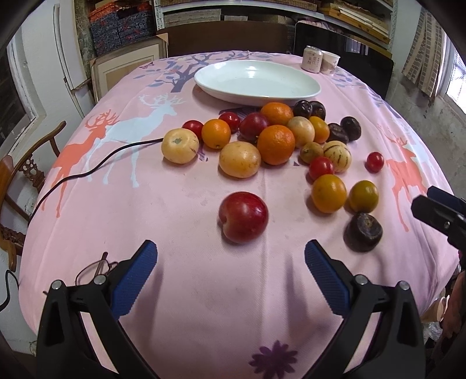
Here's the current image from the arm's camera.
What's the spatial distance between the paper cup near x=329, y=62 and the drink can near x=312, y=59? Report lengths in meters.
It comes to 0.070 meters.

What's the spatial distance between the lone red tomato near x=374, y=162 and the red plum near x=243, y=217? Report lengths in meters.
It comes to 0.213 meters.

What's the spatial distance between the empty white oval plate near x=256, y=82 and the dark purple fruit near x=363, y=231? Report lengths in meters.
It comes to 0.356 meters.

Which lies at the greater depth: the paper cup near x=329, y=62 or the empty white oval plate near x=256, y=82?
The paper cup, by depth.

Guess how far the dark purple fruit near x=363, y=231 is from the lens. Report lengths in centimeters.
Looks like 13.0 centimeters.

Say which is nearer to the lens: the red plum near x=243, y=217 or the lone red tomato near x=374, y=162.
The red plum is in front.

